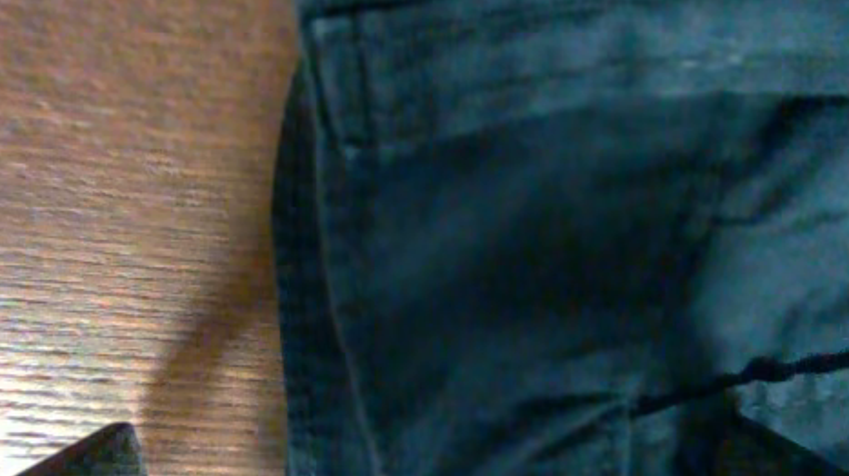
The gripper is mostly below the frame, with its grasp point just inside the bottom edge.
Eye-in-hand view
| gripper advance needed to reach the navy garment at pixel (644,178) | 0.028 m |
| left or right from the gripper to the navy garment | right |
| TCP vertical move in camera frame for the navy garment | up |
